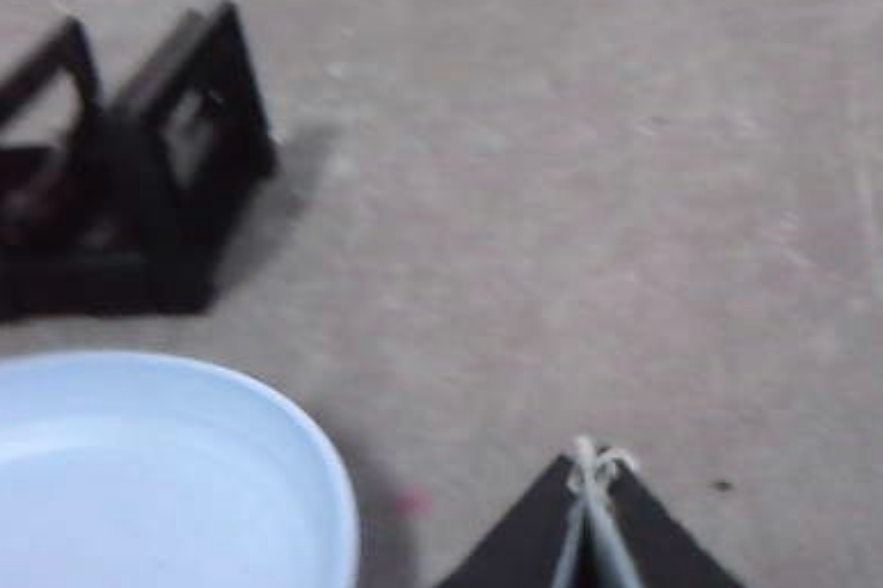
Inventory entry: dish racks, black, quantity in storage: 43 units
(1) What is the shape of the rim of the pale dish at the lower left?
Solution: The visible part of the rim is curved and rounded.
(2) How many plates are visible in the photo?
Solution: There is one plate visible in the photo.
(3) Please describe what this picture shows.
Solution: The picture shows a blurry view of a greyish surface with part of a light blue plate at the lower left, a black rack-like object at the upper left, and the dark tips of a gripper with pale cord at the bottom.
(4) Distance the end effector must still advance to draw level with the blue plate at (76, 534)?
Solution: 13.1 cm.
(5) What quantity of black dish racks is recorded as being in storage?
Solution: 43 units
